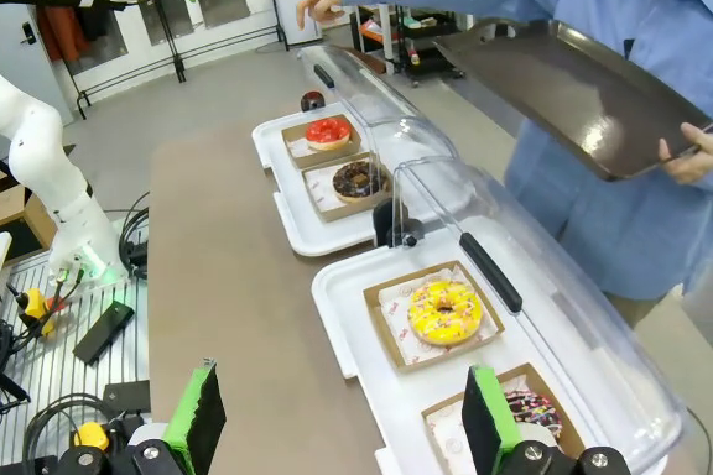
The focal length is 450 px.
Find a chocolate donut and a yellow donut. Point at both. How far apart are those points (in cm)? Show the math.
Chocolate donut: at (359, 179), depth ≈ 76.7 cm
Yellow donut: at (445, 313), depth ≈ 55.7 cm
Difference across the image ≈ 22.1 cm
Depth difference = 76.7 − 55.7 = 21.0 cm
Straight-line distance = √(difference across the image² + depth difference²) = √(22.1² + 21.0²) = 30.5 cm
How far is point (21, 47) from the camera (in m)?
2.937
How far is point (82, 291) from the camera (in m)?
0.934
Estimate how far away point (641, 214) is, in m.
0.485
